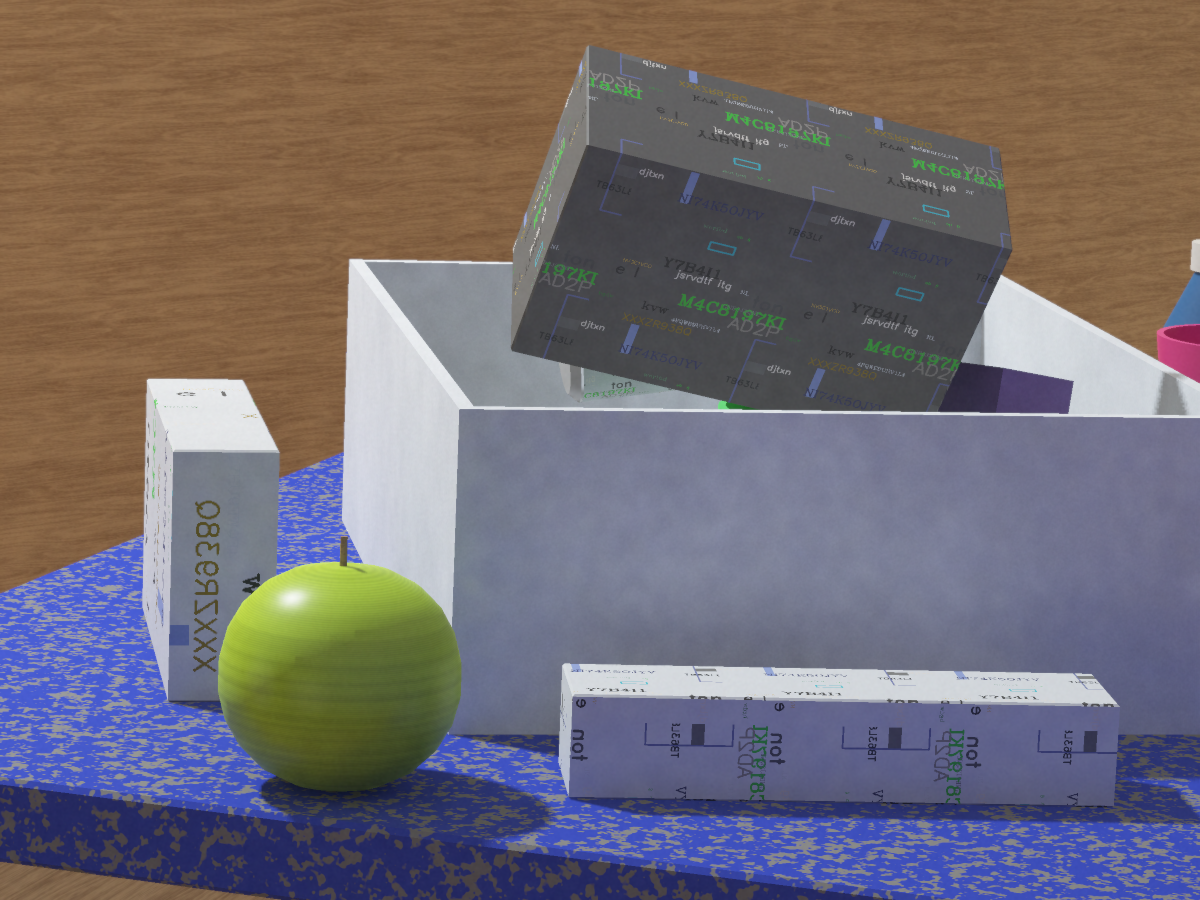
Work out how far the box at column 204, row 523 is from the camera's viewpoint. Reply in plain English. That's 5.0 ft.
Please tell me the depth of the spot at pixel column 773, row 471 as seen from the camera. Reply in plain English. About 4.9 ft from the camera.
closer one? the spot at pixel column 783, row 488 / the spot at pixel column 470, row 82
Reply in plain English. Going with the spot at pixel column 783, row 488.
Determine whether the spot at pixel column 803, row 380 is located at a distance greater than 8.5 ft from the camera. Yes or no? no
